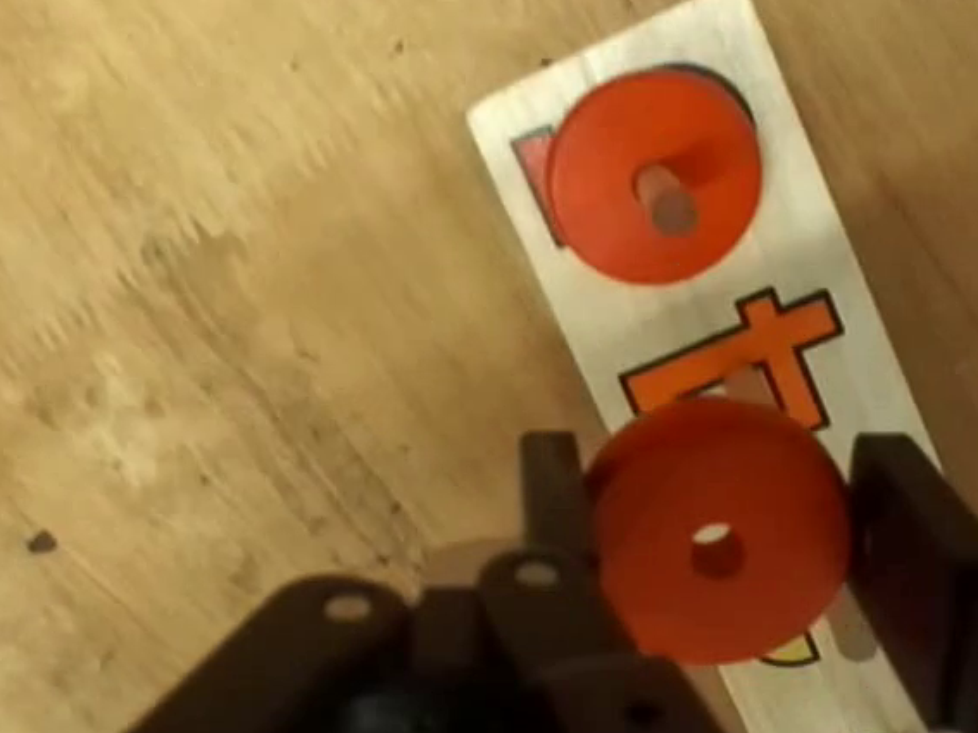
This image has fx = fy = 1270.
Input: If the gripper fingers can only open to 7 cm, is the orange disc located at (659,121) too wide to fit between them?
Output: No.
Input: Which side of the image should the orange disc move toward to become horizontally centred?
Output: Left.
